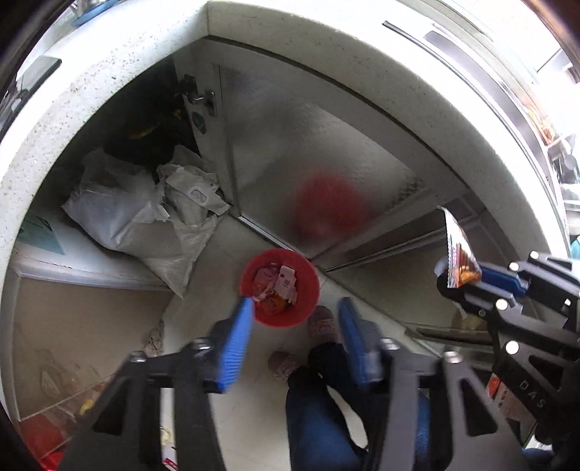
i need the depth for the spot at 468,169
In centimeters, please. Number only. 13.5
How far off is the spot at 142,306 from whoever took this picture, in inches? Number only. 19.5
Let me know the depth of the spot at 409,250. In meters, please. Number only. 0.339
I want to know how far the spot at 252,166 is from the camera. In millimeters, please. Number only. 409
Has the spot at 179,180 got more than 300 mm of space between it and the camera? Yes
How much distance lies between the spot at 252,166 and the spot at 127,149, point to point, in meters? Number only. 0.301
